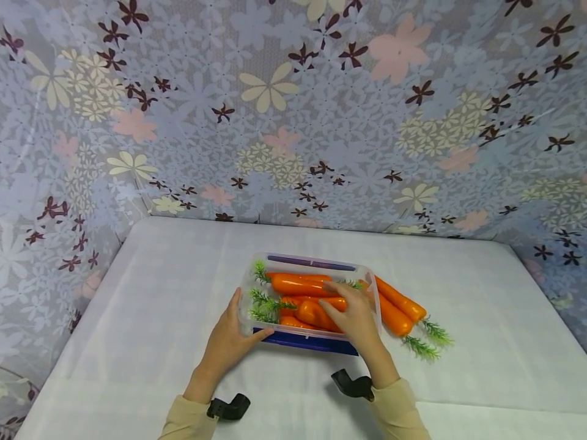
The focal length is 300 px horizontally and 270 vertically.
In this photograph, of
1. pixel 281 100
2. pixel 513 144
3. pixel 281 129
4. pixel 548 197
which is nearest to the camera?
pixel 281 100

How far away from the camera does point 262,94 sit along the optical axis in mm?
470

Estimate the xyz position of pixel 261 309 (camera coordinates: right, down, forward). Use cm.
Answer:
(-6.1, 18.6, 55.4)

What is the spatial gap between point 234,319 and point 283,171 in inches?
13.14

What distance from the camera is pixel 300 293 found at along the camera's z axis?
1.914ft

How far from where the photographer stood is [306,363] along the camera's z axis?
1.805ft

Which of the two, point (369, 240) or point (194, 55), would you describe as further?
point (369, 240)

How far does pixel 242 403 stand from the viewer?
46.4 cm

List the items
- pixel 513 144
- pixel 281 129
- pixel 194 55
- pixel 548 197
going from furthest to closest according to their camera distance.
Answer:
pixel 548 197
pixel 513 144
pixel 281 129
pixel 194 55

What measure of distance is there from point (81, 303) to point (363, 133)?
2.189 ft

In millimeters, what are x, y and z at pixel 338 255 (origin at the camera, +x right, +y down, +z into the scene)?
(112, 99, 752)

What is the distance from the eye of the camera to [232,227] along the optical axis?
0.79 m

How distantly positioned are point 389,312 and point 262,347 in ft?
0.88

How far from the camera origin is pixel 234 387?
50.5 centimetres

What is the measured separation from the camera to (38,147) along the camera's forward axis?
389 millimetres

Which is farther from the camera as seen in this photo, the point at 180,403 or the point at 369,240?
the point at 369,240

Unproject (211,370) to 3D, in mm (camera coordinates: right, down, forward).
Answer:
(-131, 265, 464)

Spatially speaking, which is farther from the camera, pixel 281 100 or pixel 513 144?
pixel 513 144

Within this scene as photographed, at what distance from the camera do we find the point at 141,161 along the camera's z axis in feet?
2.00

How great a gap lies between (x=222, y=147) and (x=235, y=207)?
215 millimetres

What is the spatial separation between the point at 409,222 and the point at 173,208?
1.984 ft

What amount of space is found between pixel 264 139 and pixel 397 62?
0.25 meters

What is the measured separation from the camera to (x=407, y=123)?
52.2cm
